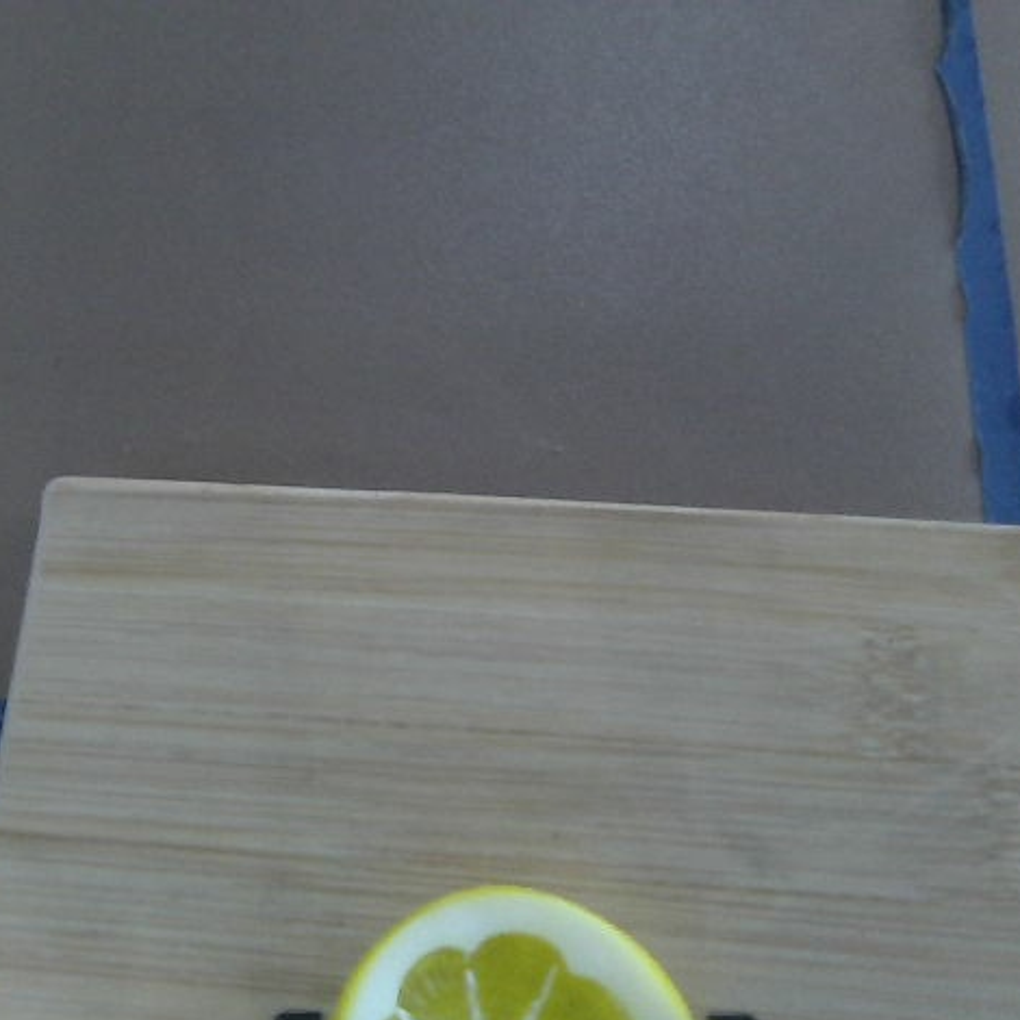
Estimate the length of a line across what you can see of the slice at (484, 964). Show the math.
Physical span ~ 4.2 cm
Opposite edges: (361, 964), (658, 964)
Apparent span = 658 - 361 = 297 px
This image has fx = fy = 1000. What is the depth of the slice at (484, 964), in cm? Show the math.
Depth = focal length * physical span / apparent span = 1000 * 4.2 / 297 = 14.1 cm
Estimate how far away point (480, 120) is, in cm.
22.5
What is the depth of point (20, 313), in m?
0.22
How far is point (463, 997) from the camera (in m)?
0.14
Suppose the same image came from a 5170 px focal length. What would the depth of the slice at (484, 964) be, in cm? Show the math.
Depth = focal length * physical span / apparent span = 5170 * 4.2 / 297 = 73.1 cm
